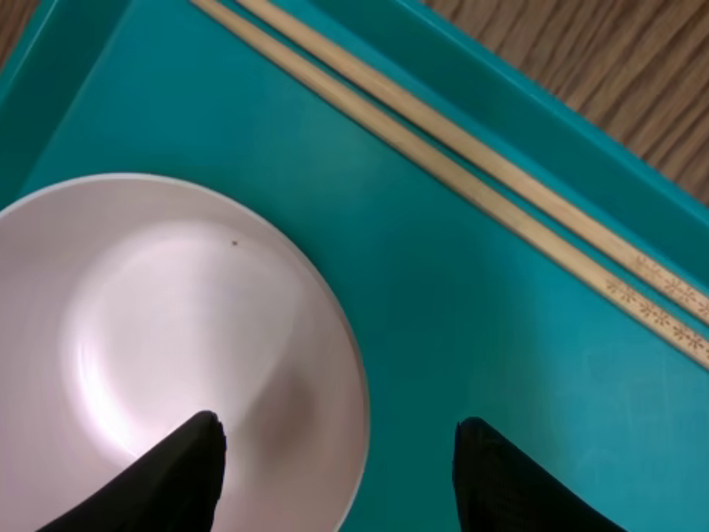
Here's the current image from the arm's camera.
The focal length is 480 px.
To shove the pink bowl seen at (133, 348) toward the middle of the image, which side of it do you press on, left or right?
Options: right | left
left
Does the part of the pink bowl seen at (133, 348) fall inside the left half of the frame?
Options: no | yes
yes
